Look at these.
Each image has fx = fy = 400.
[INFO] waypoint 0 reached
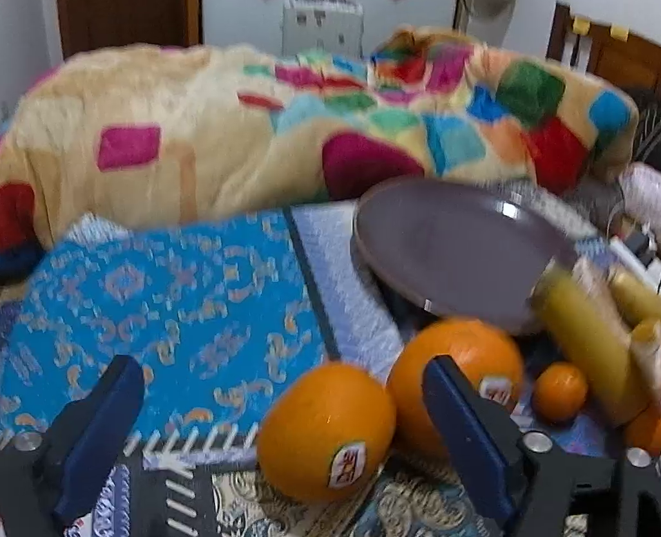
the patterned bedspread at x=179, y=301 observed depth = 24.7cm
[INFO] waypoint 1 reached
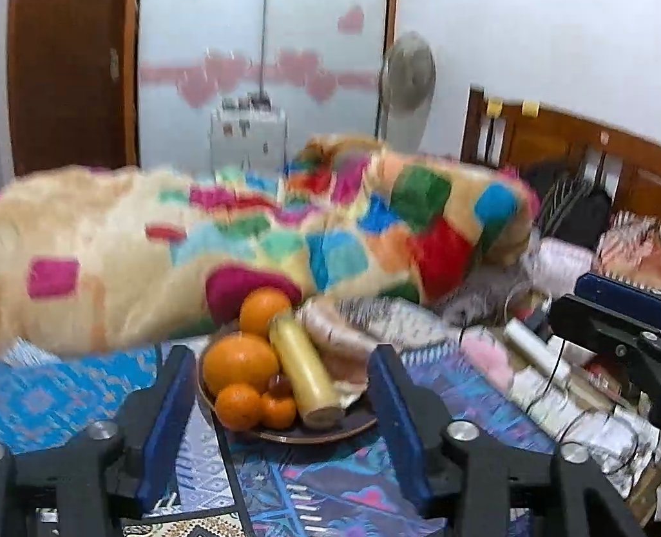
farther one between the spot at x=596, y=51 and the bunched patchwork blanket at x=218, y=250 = The spot at x=596, y=51
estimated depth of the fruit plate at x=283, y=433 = 30.3cm
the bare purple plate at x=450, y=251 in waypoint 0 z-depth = 30.6cm
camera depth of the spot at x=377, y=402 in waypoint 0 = 14.6cm
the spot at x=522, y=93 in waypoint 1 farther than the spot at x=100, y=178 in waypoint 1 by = 51.4cm
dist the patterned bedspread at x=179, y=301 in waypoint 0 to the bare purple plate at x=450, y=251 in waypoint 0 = 20.6cm
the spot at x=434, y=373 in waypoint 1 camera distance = 40.4cm
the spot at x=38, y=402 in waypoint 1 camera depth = 29.0cm
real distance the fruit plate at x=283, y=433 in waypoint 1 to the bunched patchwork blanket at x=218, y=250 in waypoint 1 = 38.4cm
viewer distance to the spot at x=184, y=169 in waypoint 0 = 47.0cm
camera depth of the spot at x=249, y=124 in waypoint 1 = 172.5cm
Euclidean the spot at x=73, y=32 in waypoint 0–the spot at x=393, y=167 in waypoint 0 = 255.7cm
